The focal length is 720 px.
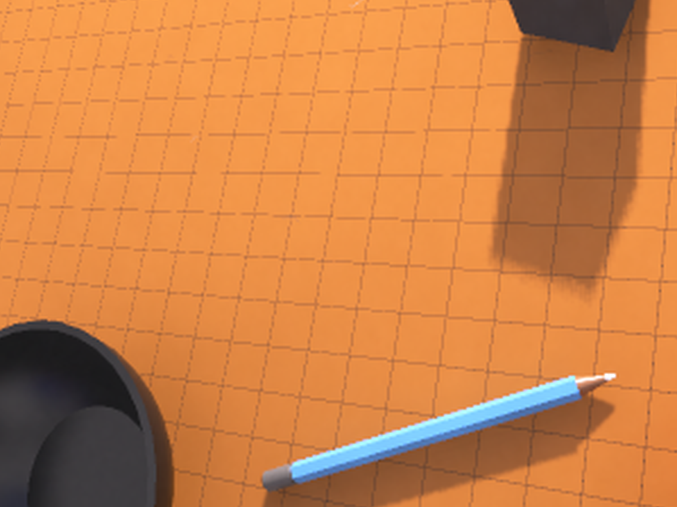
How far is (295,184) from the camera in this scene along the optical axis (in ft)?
0.89

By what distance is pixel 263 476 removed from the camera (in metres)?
0.24

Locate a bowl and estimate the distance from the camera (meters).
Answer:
[30,487], 0.282 meters

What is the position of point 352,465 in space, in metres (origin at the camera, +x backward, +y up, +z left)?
(-0.227, -0.067, -0.004)

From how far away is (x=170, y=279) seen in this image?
0.28m

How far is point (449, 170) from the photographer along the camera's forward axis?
0.24 meters

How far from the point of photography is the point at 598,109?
22.7 cm

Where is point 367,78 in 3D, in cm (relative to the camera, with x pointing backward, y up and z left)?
(-26.8, 6.3, -1.1)

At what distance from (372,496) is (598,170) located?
125mm

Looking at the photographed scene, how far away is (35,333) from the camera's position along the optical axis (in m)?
0.26

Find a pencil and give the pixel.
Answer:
(435,431)

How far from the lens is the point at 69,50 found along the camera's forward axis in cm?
34.3

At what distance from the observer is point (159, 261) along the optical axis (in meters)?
0.29
